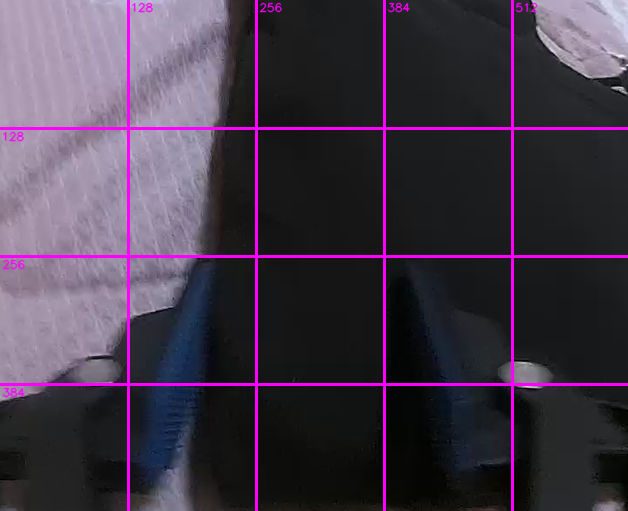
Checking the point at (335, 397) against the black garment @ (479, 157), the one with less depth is the point at (335, 397).
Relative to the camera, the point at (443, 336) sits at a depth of 9.5 cm.
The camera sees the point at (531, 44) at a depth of 25.7 cm.
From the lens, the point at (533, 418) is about 7.2 cm away.
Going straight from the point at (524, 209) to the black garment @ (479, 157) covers 2.3 cm.
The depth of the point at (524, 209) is 16.6 cm.
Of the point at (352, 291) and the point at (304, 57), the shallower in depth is the point at (352, 291).
